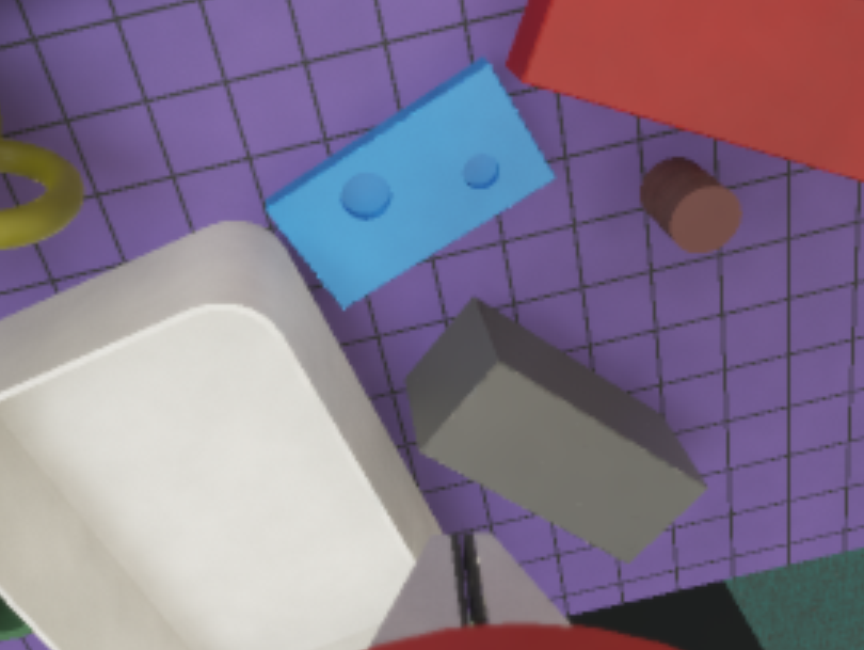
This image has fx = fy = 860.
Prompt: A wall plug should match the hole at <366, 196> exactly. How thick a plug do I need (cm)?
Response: 1.7

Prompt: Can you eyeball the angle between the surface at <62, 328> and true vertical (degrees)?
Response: 0

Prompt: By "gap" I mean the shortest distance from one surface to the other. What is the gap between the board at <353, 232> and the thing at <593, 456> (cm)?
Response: 2.7

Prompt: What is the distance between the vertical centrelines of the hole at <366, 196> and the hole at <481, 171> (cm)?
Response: 3.8

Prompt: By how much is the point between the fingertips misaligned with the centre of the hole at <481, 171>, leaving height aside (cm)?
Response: 3.4

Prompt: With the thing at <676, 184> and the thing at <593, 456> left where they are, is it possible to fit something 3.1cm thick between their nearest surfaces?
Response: Yes

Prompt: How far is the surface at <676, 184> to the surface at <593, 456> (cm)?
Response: 9.5

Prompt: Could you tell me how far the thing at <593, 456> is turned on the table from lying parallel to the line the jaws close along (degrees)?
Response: 37

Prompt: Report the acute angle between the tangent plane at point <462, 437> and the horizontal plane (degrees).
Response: 1

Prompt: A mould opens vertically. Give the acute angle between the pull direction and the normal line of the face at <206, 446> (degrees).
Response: 0

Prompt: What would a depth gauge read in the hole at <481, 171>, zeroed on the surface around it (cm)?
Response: 0.5

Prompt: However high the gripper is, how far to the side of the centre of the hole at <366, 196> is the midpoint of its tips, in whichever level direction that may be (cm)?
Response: 0.6

